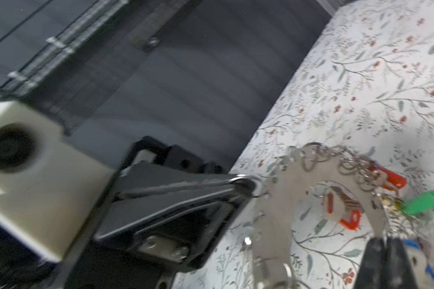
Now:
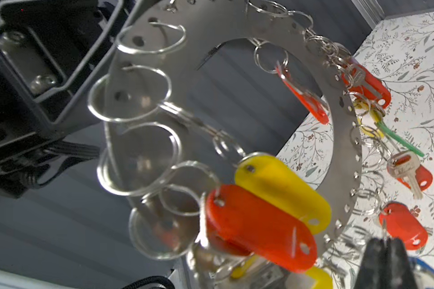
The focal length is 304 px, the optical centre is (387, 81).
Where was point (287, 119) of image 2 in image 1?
[249, 119]
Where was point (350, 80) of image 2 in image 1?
moved
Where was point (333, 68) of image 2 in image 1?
moved
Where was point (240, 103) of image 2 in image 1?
[194, 106]
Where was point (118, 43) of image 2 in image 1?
moved
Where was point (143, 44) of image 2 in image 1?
moved
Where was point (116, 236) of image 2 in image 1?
hidden
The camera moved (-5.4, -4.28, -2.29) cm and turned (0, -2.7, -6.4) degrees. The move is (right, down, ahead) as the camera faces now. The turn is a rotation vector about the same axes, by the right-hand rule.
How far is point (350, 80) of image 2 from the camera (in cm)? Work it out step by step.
Same point in image 1: it moved, so can't triangulate
Depth ≈ 17.9 cm
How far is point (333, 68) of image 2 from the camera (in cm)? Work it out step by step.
Same point in image 1: it moved, so can't triangulate
Depth ≈ 17.7 cm
